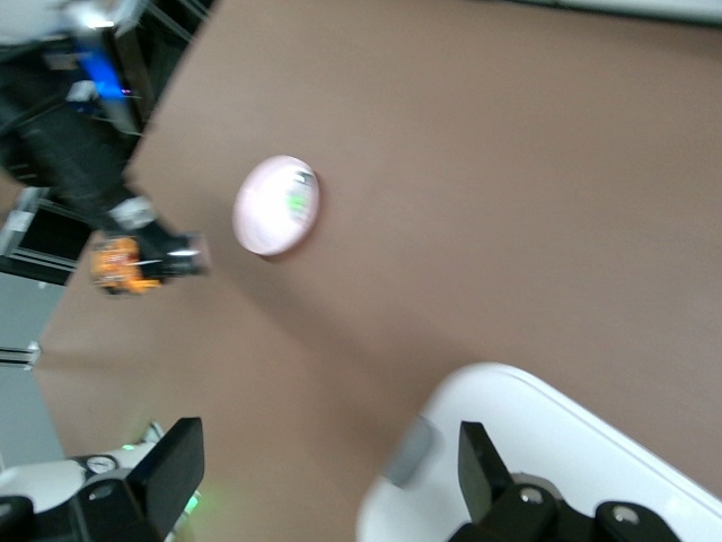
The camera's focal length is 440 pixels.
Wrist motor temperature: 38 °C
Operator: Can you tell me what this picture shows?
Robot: A tilted, slightly blurry view from a robot shows a brown surface with a small round pale object on it, black gripper fingers at the bottom, a large white rounded shape, and dark equipment with an orange part at the upper left.
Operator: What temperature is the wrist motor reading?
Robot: The wrist motor is reading 38 °C.
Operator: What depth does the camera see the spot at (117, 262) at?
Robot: 464 millimeters
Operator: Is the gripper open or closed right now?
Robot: It looks open.
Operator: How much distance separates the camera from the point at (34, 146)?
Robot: 404 millimeters
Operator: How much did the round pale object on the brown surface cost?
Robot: I can't tell its price from a photo.
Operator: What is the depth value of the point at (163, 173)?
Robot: 1057 millimeters
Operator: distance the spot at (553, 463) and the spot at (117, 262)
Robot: 458 millimeters
